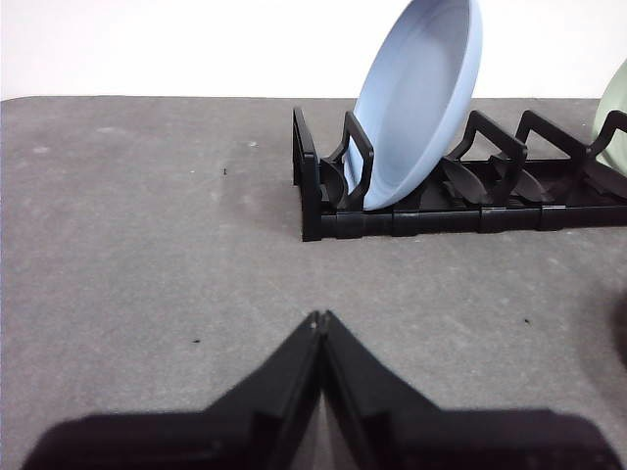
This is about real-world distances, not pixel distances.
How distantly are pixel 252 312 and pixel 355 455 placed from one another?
0.23 meters

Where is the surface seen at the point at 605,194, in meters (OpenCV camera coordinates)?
(0.283, -0.041, 0.444)

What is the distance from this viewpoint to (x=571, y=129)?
2.113ft

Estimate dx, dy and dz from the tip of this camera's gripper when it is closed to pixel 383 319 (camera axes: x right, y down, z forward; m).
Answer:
(0.042, 0.029, 0.184)

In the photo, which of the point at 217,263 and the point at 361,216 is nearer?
the point at 217,263

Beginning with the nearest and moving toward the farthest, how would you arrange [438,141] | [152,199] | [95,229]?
[438,141], [95,229], [152,199]

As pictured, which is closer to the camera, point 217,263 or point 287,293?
point 287,293

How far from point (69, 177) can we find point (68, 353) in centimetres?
25.9

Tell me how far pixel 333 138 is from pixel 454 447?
1.836ft

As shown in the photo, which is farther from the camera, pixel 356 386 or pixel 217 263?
pixel 217 263

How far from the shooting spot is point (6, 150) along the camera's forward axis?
521 mm

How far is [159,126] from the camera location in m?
0.60

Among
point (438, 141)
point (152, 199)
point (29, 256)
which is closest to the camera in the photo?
point (438, 141)

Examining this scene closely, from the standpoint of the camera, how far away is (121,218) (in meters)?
0.40

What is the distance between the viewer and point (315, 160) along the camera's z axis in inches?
13.47

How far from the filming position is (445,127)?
0.30 metres

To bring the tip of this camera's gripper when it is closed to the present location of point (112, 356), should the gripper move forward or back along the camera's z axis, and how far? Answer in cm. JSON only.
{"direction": "forward", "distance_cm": 14.8}

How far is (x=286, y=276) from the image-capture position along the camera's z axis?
1.120 ft

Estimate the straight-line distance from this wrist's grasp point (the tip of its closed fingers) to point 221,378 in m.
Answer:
0.16

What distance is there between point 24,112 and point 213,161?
1.096 ft

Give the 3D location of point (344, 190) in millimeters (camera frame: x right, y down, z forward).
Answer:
(22, -42, 414)

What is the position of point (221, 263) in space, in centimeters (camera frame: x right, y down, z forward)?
(-7.8, 2.3, 35.3)

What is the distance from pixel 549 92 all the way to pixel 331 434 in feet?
2.74

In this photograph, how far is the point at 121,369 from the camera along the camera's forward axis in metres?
0.26

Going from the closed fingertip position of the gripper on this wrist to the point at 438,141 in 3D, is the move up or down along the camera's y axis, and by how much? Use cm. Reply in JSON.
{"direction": "up", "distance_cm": 9.4}

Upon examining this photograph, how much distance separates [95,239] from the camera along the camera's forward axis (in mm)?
373

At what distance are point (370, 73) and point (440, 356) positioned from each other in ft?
1.01
